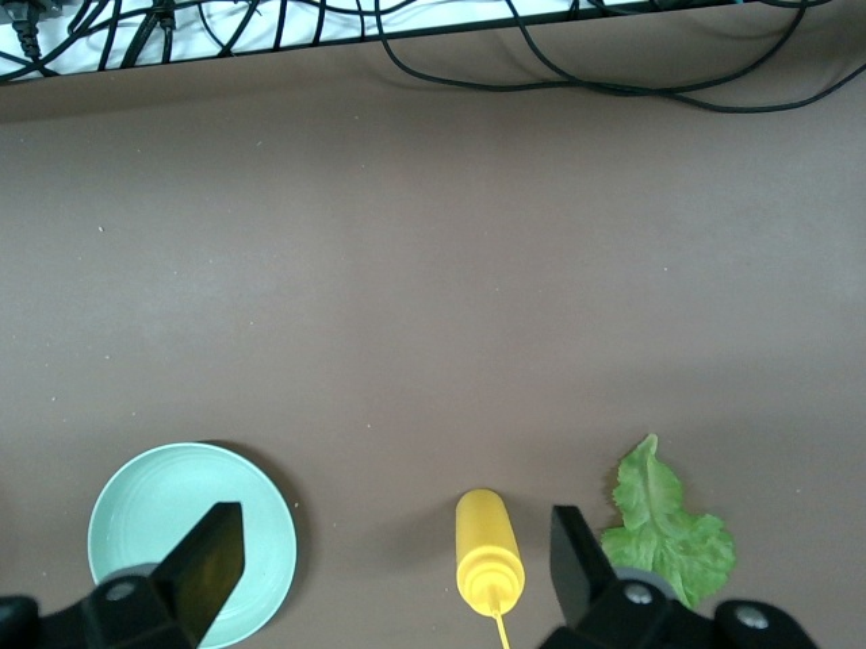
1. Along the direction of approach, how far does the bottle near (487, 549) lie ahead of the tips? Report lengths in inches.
7.5 inches.
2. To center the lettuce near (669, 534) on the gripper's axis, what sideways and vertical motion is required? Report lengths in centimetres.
Move the gripper 23.0 centimetres to the right and 16.9 centimetres down.
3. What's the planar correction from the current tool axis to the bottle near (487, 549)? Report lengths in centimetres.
The sideways and vertical offset from the gripper's axis to the bottle near (487, 549) is 4.9 centimetres to the right and 12.0 centimetres down.
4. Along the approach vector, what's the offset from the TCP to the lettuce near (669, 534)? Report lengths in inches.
About 11.8 inches.
